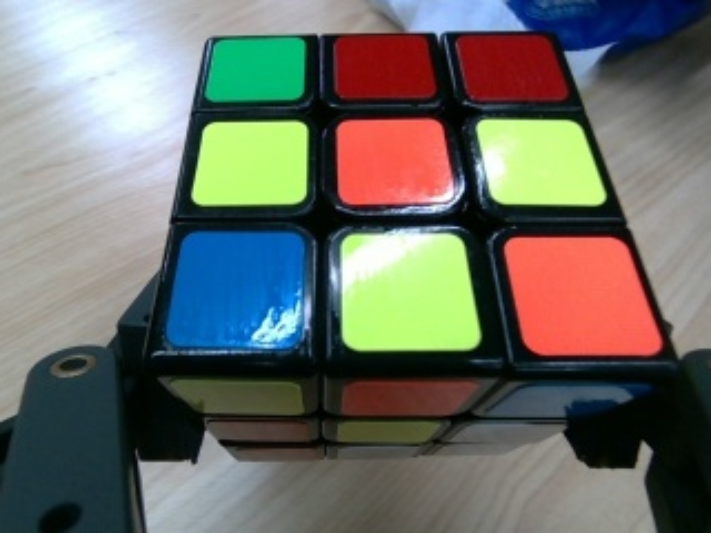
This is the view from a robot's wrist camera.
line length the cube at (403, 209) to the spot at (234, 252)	2.5 cm
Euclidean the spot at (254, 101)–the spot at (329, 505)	10.7 cm
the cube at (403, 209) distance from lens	7.0 cm
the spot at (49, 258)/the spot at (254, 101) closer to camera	the spot at (254, 101)
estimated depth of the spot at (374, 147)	7.5 cm
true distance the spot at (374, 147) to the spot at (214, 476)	10.6 cm
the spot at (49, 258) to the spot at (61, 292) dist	1.7 cm
